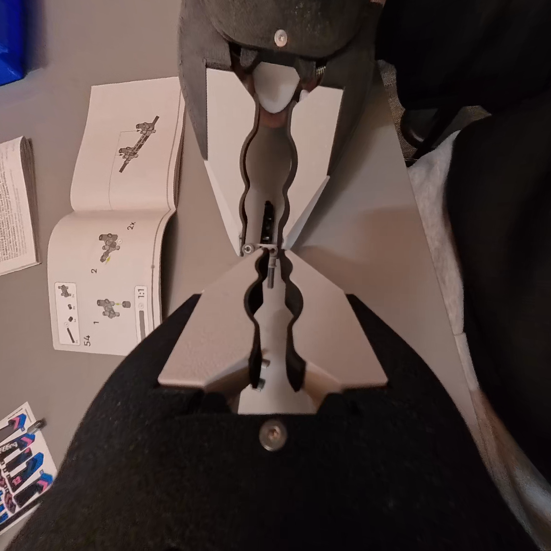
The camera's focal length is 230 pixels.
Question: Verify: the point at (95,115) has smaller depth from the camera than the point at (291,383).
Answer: No.

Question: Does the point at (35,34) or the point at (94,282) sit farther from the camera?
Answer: point at (35,34)

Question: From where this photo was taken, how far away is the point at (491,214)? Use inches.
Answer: 7.3

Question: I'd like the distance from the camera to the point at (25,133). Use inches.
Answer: 9.5

